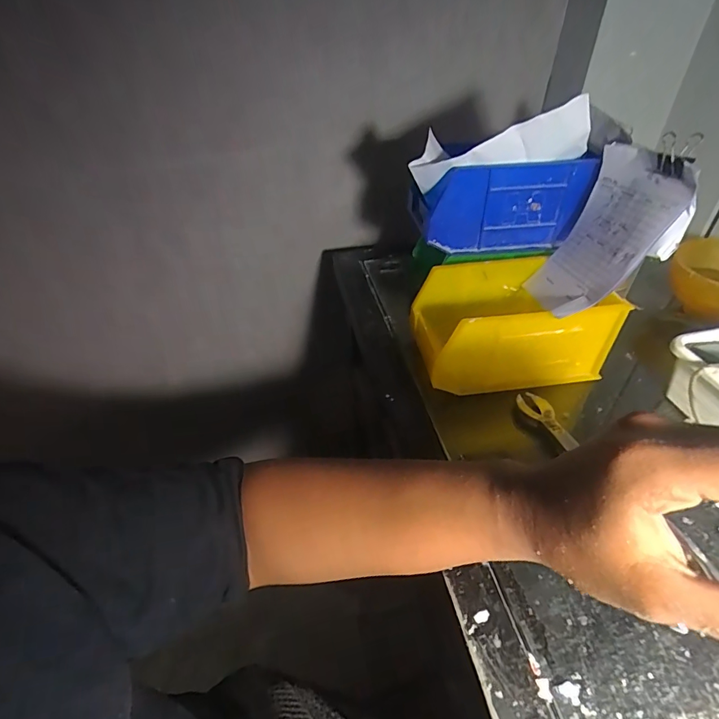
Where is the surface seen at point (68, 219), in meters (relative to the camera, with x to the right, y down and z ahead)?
(-0.402, -0.194, 0.592)

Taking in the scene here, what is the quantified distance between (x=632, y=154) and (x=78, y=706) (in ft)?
1.597

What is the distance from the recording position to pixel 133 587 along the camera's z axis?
0.824ft

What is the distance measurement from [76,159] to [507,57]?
571mm

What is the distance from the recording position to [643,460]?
175 mm

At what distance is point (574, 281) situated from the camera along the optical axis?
1.241ft

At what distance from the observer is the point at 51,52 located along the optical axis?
47.3 centimetres

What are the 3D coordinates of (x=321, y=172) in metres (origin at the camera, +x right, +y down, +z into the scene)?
(-0.054, -0.265, 0.607)

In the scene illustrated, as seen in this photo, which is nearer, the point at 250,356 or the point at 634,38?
the point at 634,38

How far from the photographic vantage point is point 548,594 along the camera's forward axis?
0.911 feet

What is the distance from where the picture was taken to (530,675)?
0.247 meters

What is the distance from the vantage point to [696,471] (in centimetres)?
16.6

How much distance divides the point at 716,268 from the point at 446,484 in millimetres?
458

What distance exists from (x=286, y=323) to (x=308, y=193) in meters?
0.236

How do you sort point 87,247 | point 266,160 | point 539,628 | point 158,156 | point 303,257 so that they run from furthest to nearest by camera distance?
point 303,257 → point 87,247 → point 266,160 → point 158,156 → point 539,628

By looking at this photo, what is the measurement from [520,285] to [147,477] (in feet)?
1.242

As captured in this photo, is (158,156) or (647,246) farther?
(158,156)

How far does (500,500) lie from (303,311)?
56.9 cm

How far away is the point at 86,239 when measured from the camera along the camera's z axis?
615 mm

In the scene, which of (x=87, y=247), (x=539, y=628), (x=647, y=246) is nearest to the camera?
(x=539, y=628)

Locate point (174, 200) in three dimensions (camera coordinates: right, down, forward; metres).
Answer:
(-0.237, -0.203, 0.548)

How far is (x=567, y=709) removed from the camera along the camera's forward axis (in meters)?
0.235

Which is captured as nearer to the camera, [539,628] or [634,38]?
[539,628]
